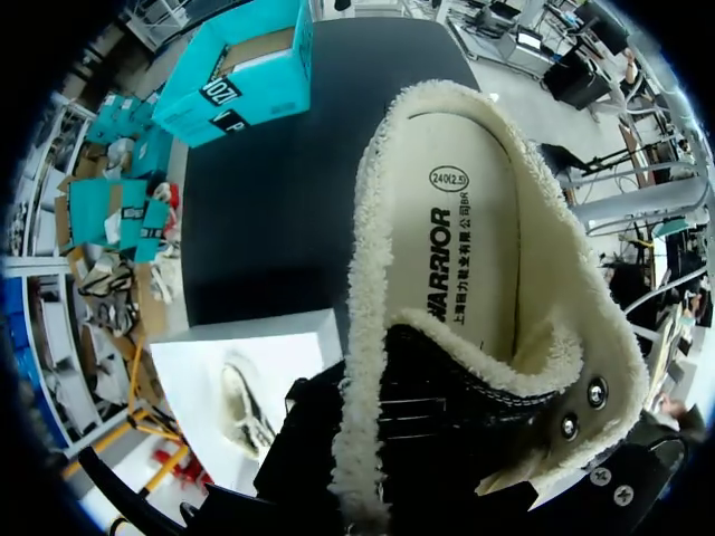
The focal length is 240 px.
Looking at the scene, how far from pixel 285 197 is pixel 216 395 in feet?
1.375

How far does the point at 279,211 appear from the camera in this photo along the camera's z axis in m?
0.375

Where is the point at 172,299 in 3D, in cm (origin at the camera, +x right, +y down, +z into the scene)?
(-39.1, 5.2, 36.4)

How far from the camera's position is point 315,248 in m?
0.380

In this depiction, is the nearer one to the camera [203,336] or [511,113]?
[203,336]

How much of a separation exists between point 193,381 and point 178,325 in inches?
4.76

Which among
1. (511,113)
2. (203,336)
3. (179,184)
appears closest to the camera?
(203,336)

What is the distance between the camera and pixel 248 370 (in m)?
0.374

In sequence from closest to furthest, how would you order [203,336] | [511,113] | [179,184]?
[203,336]
[179,184]
[511,113]

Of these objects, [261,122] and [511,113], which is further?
[511,113]

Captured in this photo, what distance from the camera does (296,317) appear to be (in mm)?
352

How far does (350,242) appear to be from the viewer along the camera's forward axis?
0.385m

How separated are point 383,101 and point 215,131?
0.346 metres

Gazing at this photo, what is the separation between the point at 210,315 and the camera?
0.372m

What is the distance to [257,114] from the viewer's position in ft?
1.112

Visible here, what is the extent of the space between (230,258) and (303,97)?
321 millimetres

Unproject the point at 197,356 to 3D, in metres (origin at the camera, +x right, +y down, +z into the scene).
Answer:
(-0.320, 0.159, 0.352)

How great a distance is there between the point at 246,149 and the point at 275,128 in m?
0.068

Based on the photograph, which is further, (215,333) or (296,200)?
(296,200)

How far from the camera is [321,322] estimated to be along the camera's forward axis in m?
0.302

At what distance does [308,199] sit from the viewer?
37.7 cm

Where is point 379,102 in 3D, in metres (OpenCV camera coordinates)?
(0.031, -0.341, 0.378)

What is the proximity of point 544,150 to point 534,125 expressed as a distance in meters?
0.756
